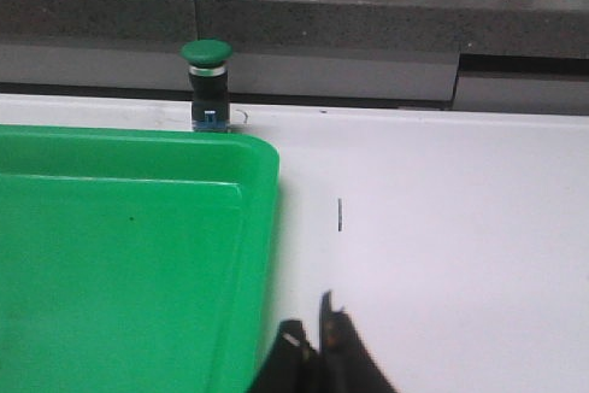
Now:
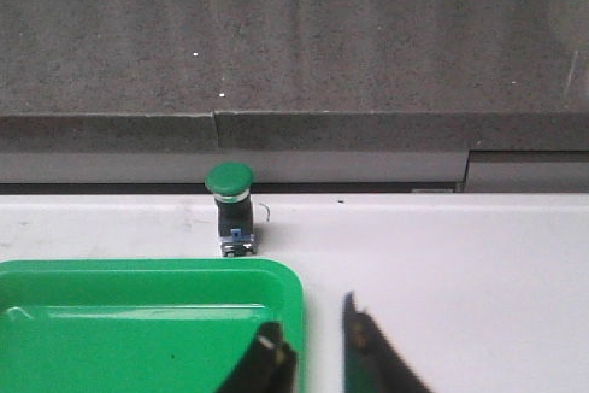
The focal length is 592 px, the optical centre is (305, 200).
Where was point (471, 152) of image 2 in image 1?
[461, 59]
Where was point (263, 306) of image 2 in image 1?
[236, 184]
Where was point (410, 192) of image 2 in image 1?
[396, 108]
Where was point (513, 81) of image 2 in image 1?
out of view
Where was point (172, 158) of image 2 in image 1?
[147, 54]
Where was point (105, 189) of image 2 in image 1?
[73, 91]
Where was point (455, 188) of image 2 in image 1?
[443, 107]
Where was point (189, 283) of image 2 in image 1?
[157, 154]
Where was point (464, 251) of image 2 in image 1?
[453, 152]
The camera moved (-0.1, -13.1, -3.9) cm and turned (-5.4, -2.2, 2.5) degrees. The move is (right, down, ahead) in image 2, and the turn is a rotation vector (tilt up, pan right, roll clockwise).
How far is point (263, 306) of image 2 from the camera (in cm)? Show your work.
In image 1: (236, 184)
Lens distortion: small
Without the rotation = (236, 184) rotated by (5.4, 2.2, -2.5) degrees = (257, 131)
Shift in y = 131 - 306 = -175 px
Pixels from centre = 131 - 200 = -69 px
Depth = (focal length · move down - pixels from centre · move ahead) / shift = (592 · (-13.1) - (-69) · (-3.9)) / (-175) = (-7755.2 - 269.1) / (-175) = -8024.3 / (-175) = 45.9 cm
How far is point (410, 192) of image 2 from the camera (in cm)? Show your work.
In image 1: (396, 108)
Lens distortion: small
Without the rotation = (396, 108) rotated by (5.4, 2.2, -2.5) degrees = (416, 44)
Shift in y = 44 - 192 = -148 px
Pixels from centre = 44 - 200 = -156 px
Depth = (focal length · move down - pixels from centre · move ahead) / shift = (592 · (-13.1) - (-156) · (-3.9)) / (-148) = (-7755.2 - 608.4) / (-148) = -8363.6 / (-148) = 56.5 cm
